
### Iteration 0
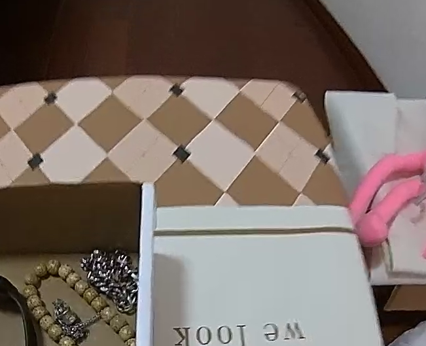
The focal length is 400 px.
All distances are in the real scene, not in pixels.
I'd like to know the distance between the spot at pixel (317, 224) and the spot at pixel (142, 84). 21.1 cm.
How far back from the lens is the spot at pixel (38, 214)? 22.4 cm.
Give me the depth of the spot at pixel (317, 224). 29.5 cm.
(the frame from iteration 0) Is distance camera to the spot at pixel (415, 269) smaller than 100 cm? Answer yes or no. Yes.
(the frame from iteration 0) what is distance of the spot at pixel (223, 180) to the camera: 31.3 cm.

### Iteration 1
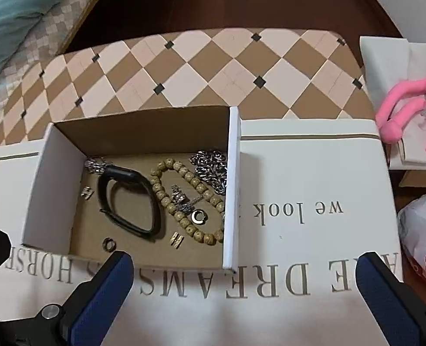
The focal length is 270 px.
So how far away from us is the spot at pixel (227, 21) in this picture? 103.8 cm.
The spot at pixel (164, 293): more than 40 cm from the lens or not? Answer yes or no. No.
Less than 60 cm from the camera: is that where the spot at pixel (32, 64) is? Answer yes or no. Yes.
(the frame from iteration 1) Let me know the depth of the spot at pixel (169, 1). 117.1 cm.
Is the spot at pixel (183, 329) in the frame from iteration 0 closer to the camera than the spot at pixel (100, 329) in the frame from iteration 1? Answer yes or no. No.
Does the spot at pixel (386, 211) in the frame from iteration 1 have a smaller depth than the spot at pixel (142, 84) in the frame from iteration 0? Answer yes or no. Yes.
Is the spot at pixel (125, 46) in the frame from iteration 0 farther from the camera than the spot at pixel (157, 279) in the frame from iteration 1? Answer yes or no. Yes.
